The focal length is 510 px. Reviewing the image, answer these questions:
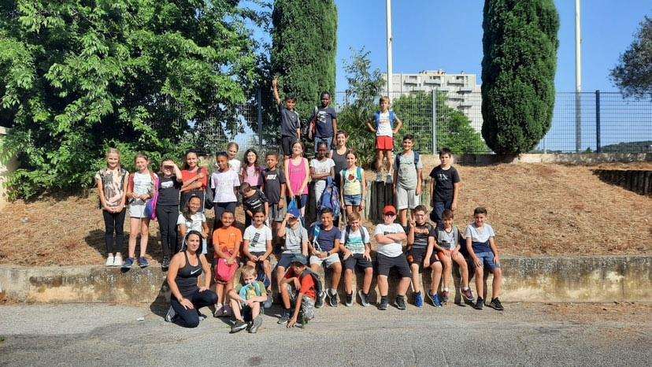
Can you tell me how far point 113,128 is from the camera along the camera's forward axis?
37.2 ft

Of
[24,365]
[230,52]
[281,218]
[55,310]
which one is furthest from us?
[230,52]

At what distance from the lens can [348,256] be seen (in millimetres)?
7152

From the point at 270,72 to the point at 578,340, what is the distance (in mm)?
9368

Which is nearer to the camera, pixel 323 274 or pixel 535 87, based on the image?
pixel 323 274

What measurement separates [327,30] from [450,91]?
3886mm

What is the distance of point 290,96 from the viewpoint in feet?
40.5

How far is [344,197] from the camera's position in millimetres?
8172

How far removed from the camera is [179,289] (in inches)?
256

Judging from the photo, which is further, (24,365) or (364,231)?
(364,231)

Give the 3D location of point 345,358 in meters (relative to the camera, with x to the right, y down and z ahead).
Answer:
(0.19, 1.77, 5.17)

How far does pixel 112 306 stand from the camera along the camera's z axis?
7121 millimetres

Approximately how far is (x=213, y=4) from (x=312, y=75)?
280 centimetres

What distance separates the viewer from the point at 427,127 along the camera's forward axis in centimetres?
1304

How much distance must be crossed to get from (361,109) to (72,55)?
6.47 metres

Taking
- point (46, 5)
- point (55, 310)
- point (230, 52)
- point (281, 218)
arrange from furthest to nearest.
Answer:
point (230, 52)
point (46, 5)
point (281, 218)
point (55, 310)

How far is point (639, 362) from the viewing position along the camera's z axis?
5.03 metres

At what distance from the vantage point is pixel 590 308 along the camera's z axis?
7.01 m

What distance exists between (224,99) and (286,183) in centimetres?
477

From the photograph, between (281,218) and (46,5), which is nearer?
(281,218)

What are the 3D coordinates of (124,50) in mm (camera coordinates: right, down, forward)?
(-3973, -2636, 10117)

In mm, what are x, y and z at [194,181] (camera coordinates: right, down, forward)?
(-1990, -30, 7730)

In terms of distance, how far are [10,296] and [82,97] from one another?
4.49m
